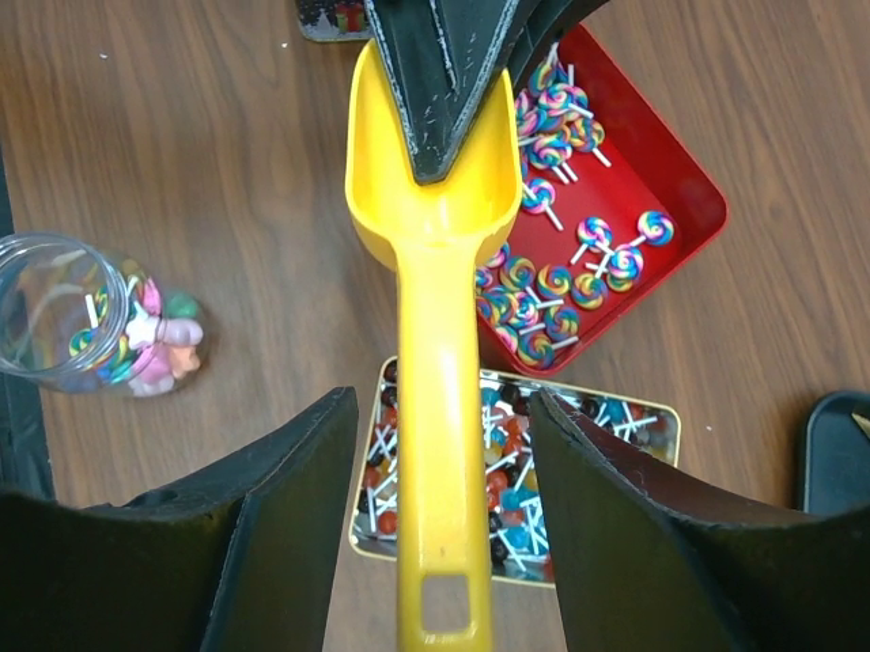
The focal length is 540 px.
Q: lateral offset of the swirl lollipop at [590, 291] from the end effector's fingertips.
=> About 4.1 inches right.
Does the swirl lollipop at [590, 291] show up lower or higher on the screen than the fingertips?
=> The swirl lollipop at [590, 291] is higher in the image.
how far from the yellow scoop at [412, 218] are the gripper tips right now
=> 3.2 inches.
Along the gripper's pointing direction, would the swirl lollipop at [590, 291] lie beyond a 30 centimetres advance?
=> No.
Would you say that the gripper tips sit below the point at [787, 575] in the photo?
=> No.
